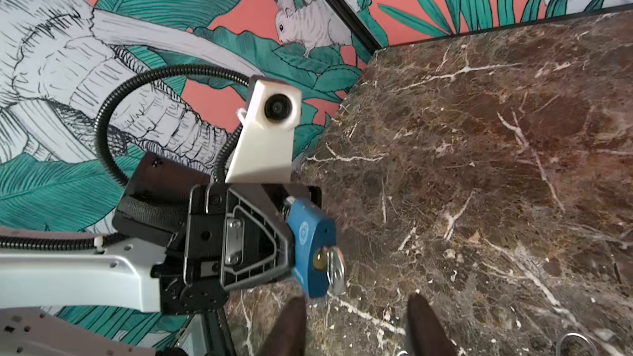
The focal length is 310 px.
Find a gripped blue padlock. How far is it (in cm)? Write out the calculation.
Pixel: (312, 227)
Endpoints: (294, 249), (334, 244)
Apparent span = √((334 - 294)² + (249 - 244)²) = 40 px
Actual span ≈ 2.1 cm
Distance from the camera = focal length · actual span / apparent span = 310 · 2.1 / 40 = 16.3 cm
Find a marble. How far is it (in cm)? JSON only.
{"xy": [552, 174], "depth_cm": 35.1}
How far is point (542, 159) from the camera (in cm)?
36.9
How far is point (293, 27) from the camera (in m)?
0.80
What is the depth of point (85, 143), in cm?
59.6
